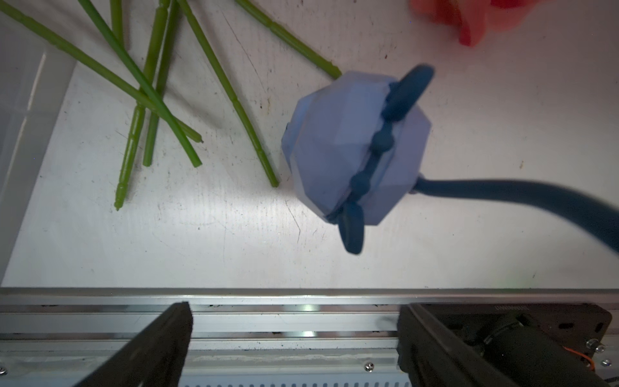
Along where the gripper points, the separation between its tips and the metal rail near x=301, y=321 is 3 inches.
